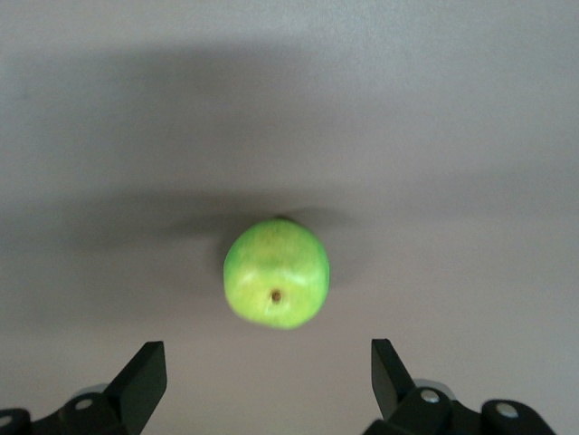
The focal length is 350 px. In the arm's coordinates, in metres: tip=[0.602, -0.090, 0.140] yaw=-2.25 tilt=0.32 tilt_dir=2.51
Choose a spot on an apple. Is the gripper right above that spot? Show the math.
Apple: pixel (276, 266)
Spot straight below the gripper: (272, 255)
Gap right in the image ≈ 0.002 m
Gap up in the image ≈ -0.006 m
Image right, in the arm's axes = (cos(yaw), sin(yaw)) = (cos(-2.25), sin(-2.25)) = (-0.628, -0.778)
Image up, in the arm's axes = (-sin(yaw), cos(yaw)) = (0.778, -0.628)
Move = gap right × image right + gap up × image up = 0.002 × (-0.628, -0.778) + (-0.006) × (0.778, -0.628) = (-0.006, 0.002) m
New position = tip + move = (0.602, -0.090) + (-0.006, 0.002) = (0.596, -0.088) m
Distance to move = √((-0.006)² + 0.002²) = 0.006 m
Lined up (within 0.02 m)? 0.006 < 0.02, so yes
